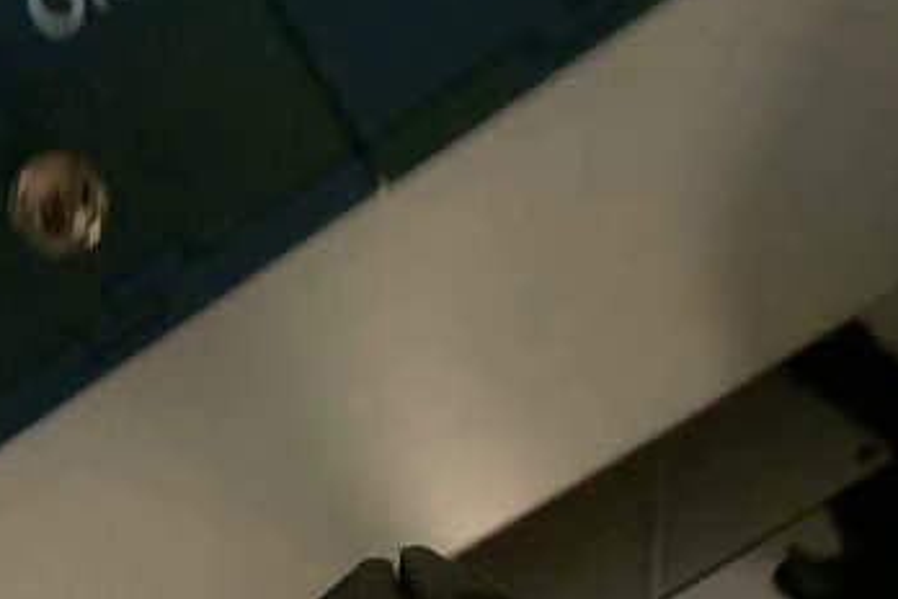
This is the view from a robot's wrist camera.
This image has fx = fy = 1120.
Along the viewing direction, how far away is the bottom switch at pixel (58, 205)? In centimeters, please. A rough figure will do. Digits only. 19
